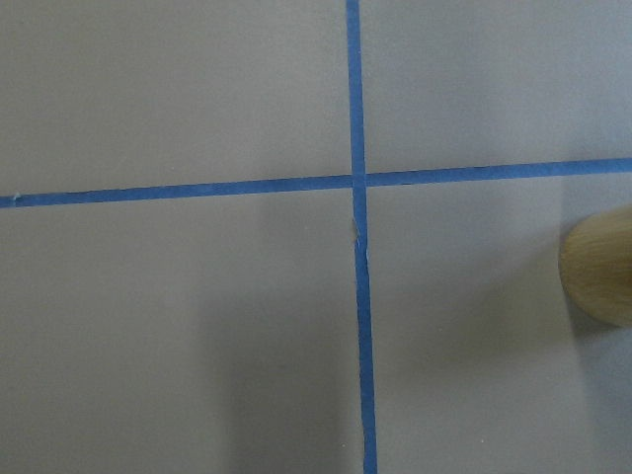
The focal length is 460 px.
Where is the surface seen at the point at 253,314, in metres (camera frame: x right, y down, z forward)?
(-0.049, 0.061, 0.351)

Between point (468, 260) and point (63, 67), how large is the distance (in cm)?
36.5

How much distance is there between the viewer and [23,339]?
1.221ft

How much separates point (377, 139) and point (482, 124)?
0.078 meters

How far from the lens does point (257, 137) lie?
360mm

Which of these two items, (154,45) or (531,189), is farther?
(154,45)

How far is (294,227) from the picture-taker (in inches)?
13.84

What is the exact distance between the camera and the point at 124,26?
14.96 inches

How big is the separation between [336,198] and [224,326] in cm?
13.1

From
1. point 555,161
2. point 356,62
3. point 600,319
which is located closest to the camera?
point 600,319

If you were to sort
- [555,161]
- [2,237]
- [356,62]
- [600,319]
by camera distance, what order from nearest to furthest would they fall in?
[600,319] → [555,161] → [356,62] → [2,237]

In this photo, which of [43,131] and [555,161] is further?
[43,131]

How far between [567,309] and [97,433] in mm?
368

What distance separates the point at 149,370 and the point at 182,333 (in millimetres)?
39

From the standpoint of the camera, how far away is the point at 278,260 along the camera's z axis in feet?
1.153

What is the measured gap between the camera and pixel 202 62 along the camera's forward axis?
1.212 ft

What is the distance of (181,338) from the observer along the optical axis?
0.357 metres

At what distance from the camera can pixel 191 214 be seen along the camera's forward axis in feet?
1.188

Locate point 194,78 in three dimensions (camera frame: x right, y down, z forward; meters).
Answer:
(-0.100, -0.127, 0.369)

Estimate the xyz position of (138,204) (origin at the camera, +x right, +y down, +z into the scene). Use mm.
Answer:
(-144, -25, 368)

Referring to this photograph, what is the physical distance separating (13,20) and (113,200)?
188 millimetres

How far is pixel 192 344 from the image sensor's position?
0.355 m

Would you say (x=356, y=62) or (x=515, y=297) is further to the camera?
(x=356, y=62)
